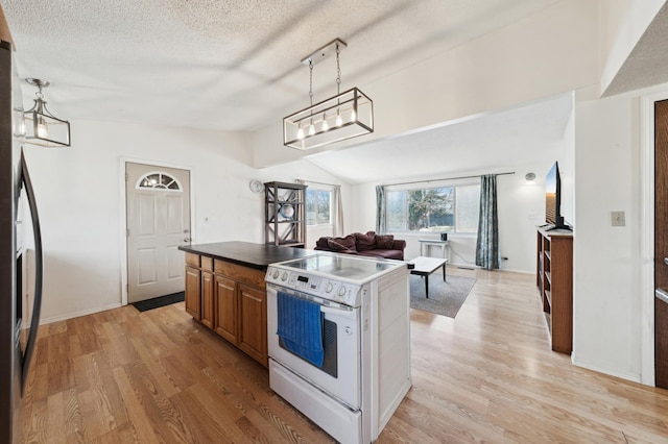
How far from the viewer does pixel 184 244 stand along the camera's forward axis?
4.11 metres

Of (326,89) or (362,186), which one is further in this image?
(362,186)

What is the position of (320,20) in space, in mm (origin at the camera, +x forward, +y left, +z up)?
(1881, 95, 1467)

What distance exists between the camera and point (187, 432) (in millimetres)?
1507

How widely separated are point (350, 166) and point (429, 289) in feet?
11.6

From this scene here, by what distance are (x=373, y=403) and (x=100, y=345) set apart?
8.85 feet

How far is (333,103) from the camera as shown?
3195mm

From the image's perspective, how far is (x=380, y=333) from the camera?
4.86 ft

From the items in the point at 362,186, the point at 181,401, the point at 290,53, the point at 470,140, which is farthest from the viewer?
the point at 362,186

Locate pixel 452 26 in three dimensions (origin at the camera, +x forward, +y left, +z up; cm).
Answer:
(206, -94, 156)

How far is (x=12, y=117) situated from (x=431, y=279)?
194 inches

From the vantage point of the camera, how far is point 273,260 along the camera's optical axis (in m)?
2.06

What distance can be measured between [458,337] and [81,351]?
3.58 metres

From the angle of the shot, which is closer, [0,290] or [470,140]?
[0,290]

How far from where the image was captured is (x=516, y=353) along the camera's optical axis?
2.26m

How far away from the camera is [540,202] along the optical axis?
16.4 ft

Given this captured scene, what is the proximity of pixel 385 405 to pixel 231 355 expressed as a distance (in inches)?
56.0

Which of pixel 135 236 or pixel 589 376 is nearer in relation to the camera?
pixel 589 376

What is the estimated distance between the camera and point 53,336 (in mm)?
2689

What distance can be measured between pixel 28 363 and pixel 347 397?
1.29 metres

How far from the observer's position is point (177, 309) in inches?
134

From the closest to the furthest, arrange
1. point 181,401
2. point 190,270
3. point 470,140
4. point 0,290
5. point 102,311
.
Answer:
1. point 0,290
2. point 181,401
3. point 190,270
4. point 102,311
5. point 470,140

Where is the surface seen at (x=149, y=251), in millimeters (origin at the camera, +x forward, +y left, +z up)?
(3814, 2714, -438)
